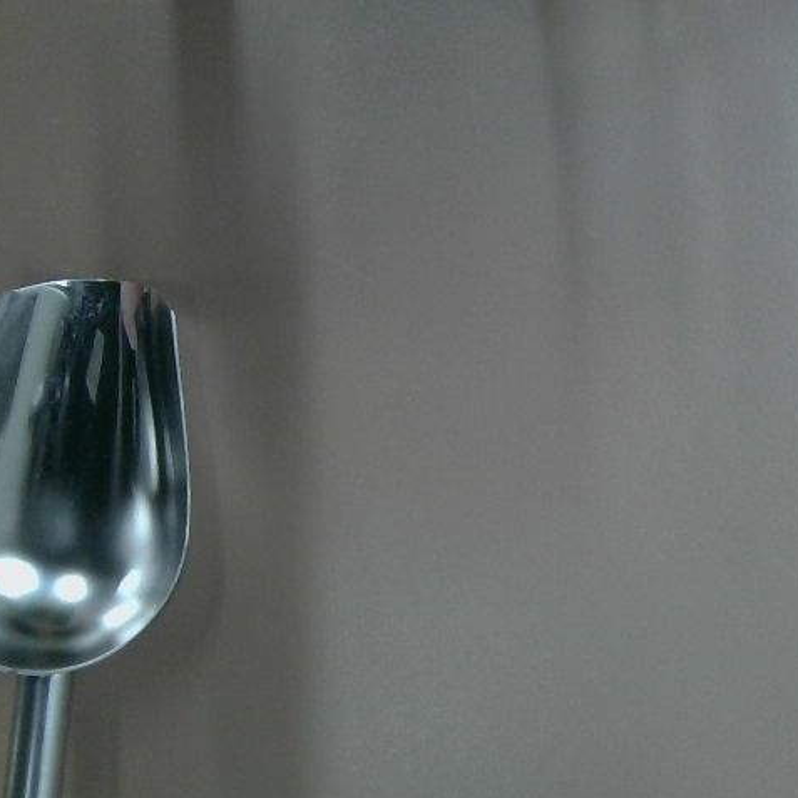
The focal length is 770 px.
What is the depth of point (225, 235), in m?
0.313
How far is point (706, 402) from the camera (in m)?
0.324
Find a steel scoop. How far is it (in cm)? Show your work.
Pixel: (64, 485)
Edges: (64, 280), (64, 740)
Apparent size = 740 - 280 = 460 px
True size ≈ 16.9 cm
Depth = focal length × true size / apparent size = 770 × 16.9 / 460 = 28.3 cm
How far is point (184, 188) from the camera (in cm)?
31.2
